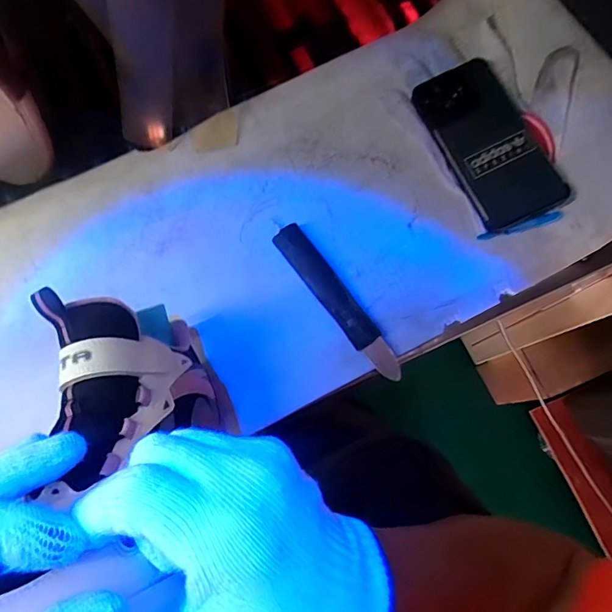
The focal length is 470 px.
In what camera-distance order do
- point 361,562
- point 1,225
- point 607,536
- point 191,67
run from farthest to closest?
point 607,536
point 1,225
point 191,67
point 361,562

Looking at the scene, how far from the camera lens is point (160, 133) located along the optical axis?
0.489 meters

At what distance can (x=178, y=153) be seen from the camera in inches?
18.36

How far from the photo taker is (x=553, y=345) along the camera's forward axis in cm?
81.2

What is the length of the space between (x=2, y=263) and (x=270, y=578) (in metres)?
0.411

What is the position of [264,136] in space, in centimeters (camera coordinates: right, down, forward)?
(-4.2, -17.0, 46.9)

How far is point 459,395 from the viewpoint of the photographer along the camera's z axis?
45.12 inches

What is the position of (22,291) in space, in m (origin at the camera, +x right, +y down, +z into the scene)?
(-0.268, -0.014, 0.443)

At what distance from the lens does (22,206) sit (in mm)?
465

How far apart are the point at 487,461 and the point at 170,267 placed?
0.974 m

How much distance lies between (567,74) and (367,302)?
0.273m

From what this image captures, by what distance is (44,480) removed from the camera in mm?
220

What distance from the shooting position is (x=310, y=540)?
0.205 m

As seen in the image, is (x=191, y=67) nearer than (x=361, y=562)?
No

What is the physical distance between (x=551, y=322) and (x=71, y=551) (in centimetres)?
69.7

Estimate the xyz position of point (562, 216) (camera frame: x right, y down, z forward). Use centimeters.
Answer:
(23.4, -8.2, 42.8)

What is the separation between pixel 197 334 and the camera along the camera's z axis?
42.6 centimetres

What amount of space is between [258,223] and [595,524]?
0.947 m

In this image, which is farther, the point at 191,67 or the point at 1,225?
the point at 1,225

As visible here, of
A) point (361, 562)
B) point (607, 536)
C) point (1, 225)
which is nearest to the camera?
point (361, 562)

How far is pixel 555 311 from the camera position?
2.212 feet

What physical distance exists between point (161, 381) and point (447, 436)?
1.021m

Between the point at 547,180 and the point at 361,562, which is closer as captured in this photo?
the point at 361,562
